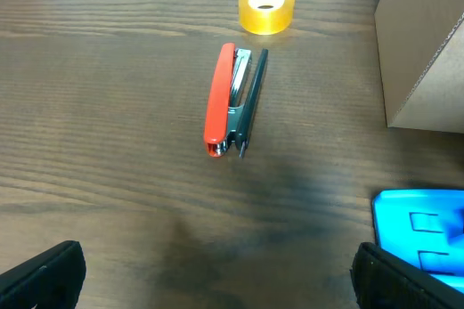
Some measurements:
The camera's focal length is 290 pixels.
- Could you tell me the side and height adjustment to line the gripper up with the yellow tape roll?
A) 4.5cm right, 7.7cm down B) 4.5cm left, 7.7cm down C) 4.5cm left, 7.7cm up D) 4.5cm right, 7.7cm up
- D)
